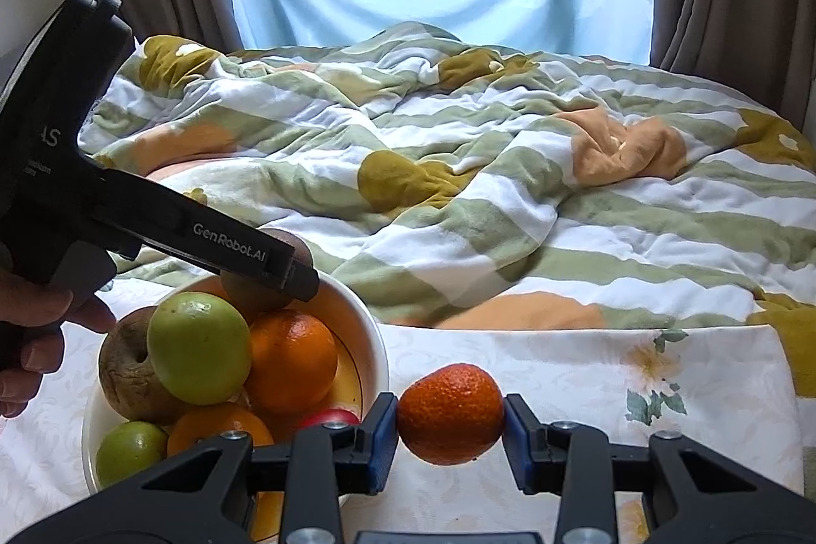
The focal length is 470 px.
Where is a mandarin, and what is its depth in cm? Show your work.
Location: (452, 410)
Opposite edges: (403, 440), (500, 392)
Apparent size = sqrt((500 - 403)^2 + (440 - 392)^2) = 108 px
Real size: about 3.0 cm
Depth = focal length * real size / apparent size = 470 * 3.0 / 108 = 13.1 cm
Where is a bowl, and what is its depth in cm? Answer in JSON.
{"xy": [361, 379], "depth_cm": 24.9}
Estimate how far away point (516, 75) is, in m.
0.852
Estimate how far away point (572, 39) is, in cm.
116.8
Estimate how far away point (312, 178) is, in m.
0.669
